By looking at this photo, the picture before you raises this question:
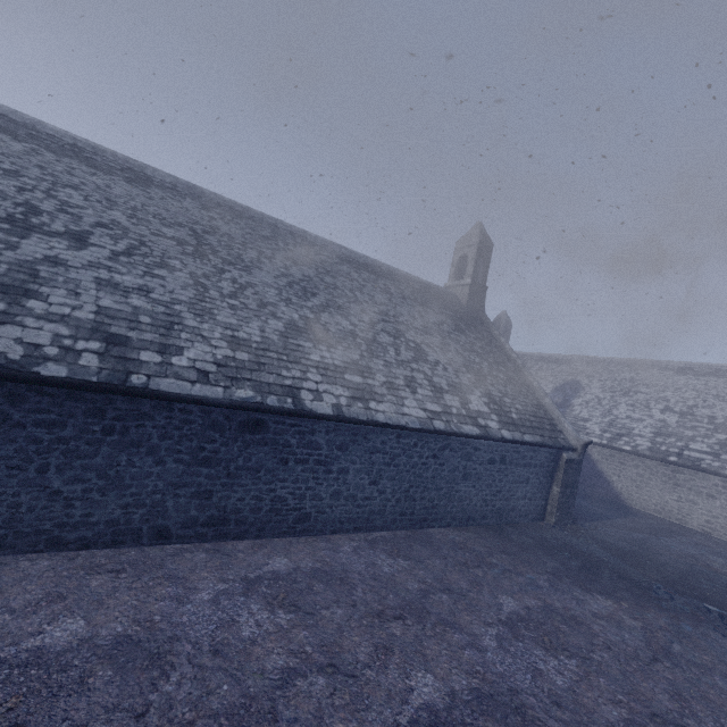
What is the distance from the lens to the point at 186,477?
7.00 m

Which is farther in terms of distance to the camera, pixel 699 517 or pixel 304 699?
pixel 699 517

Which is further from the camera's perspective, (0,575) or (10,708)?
(0,575)

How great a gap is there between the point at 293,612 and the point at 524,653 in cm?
382

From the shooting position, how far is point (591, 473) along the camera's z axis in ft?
69.9

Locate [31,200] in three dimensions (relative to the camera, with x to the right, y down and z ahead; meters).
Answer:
(-7.46, -3.66, 8.16)

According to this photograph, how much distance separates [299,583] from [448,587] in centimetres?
310

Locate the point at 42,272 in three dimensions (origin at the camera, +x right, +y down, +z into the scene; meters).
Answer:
(-6.09, -1.74, 6.90)

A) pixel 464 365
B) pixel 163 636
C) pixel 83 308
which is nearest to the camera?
pixel 163 636

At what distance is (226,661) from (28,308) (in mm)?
6443

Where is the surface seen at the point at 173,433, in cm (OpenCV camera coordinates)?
(-357, 131, 681)

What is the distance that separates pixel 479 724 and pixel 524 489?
30.2ft

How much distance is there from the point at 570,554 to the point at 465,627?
20.6 feet

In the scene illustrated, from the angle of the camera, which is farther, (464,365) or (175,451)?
(464,365)

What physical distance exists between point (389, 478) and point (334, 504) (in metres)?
1.63

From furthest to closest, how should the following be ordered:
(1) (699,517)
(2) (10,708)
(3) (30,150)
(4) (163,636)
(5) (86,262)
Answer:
(1) (699,517)
(3) (30,150)
(5) (86,262)
(4) (163,636)
(2) (10,708)

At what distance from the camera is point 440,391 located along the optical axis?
1153 centimetres

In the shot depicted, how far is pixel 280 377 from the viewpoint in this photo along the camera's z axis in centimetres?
828

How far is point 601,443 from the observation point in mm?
20984

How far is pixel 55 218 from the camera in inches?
320

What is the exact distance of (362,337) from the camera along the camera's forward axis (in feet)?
37.0

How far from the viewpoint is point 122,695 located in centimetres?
392

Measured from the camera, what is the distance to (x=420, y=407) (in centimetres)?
1040
